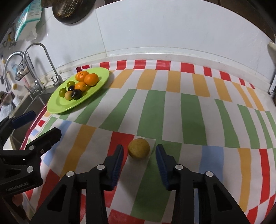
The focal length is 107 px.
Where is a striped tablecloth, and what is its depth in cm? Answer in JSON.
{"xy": [172, 112], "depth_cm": 17.5}
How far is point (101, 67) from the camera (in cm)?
30.7
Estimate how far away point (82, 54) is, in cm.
33.4
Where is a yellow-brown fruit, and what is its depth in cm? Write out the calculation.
Location: (139, 148)
Edges: (138, 137), (139, 159)
Span in pixels = √((139 - 138)² + (159 - 137)²) = 22 px
Actual span ≈ 2.5 cm
Distance = focal length × actual span / span in pixels = 107 × 2.5 / 22 = 12.2 cm
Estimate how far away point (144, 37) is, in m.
0.257
